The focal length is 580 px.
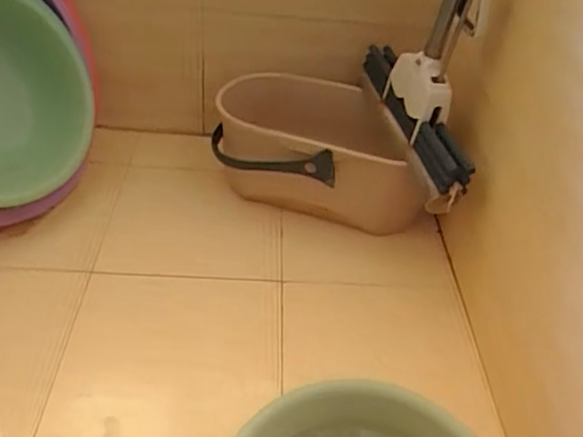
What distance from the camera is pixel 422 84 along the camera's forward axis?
37.09 inches

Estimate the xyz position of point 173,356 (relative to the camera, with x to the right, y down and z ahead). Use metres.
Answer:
(-0.170, 0.201, 0.838)

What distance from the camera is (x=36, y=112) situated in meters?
1.055

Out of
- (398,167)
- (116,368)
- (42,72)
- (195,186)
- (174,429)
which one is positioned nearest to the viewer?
(174,429)

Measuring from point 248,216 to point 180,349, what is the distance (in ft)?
1.057

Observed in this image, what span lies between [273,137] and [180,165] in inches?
10.86

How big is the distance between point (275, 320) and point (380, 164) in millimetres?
303

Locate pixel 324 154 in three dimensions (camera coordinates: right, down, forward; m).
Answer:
(0.055, -0.106, 0.953)

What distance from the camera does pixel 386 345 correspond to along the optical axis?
0.879m

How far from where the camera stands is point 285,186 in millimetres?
1018

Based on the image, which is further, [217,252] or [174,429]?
[217,252]

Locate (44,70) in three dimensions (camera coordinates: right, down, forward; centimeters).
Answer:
(-43.2, -25.9, 103.7)

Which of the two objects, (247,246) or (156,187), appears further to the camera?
(156,187)

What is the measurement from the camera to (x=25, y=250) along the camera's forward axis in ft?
3.149

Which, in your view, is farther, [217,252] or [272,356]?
[217,252]

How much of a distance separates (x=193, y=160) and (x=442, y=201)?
1.773ft

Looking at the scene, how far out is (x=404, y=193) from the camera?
3.192 feet

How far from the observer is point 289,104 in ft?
3.761

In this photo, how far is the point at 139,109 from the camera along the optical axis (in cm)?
128.1

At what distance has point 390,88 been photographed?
1056mm

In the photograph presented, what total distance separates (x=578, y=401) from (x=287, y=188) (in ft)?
1.900

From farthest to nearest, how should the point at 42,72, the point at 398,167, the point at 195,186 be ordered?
the point at 195,186
the point at 42,72
the point at 398,167

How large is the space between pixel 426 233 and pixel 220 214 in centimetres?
38.4
